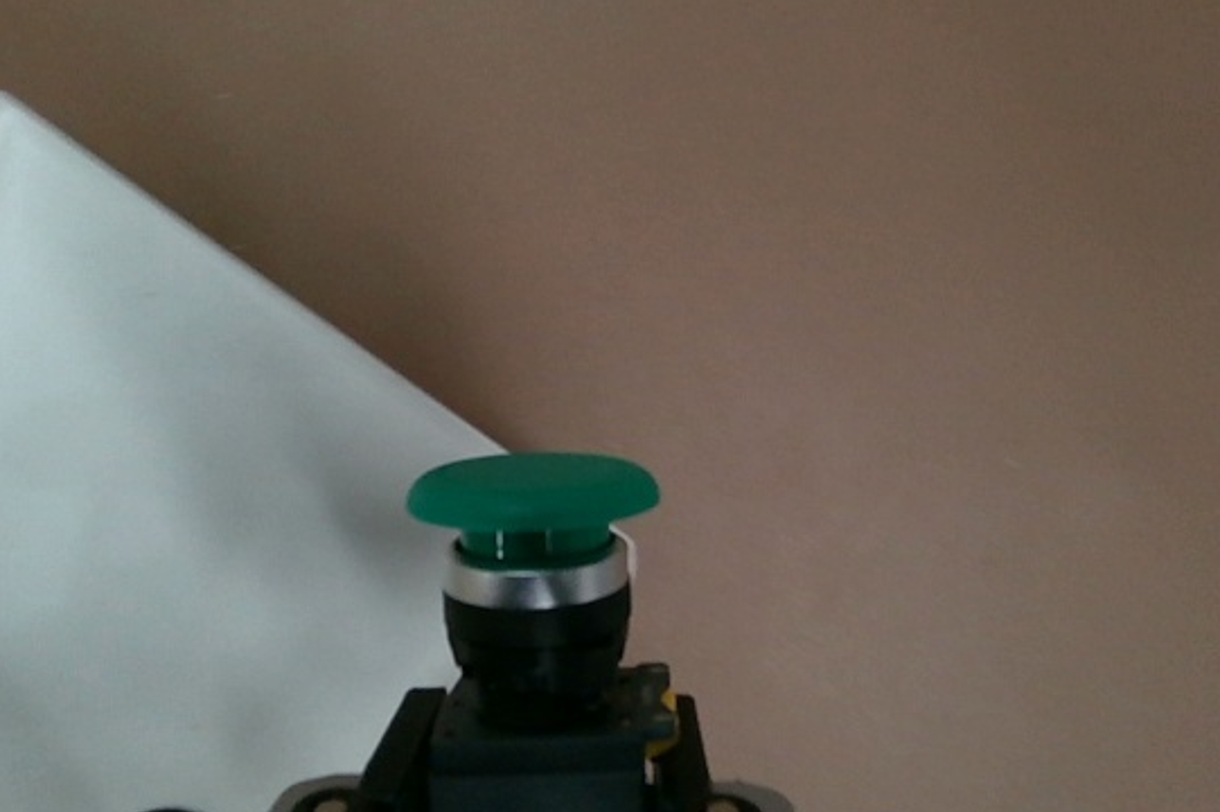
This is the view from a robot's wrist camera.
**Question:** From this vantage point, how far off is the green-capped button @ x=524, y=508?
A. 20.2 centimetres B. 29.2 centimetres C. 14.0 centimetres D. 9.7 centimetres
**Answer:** C.

